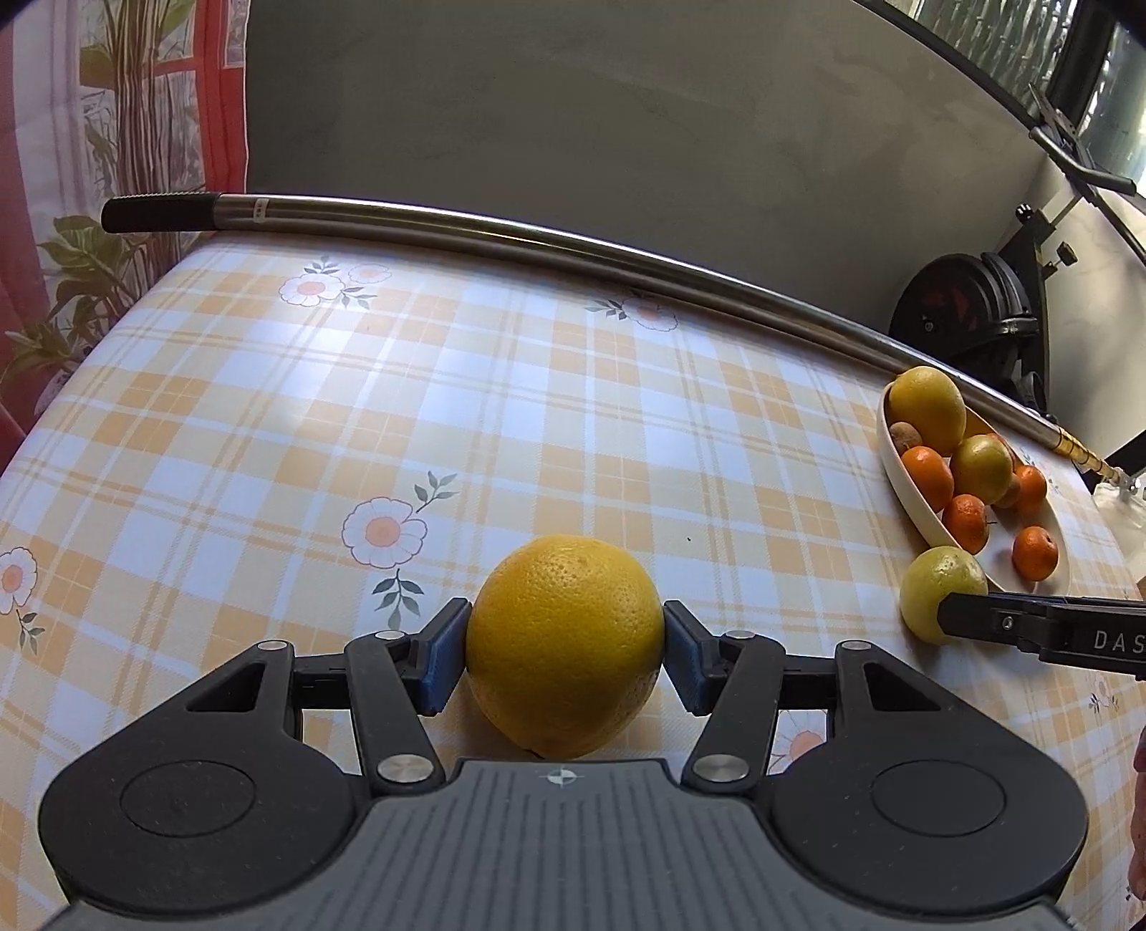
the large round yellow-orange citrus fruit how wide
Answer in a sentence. That'd be about 48mm.
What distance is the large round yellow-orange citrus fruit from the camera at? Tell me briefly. Estimated at 115mm.
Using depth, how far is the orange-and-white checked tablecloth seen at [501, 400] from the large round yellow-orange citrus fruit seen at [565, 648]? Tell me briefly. ~156mm
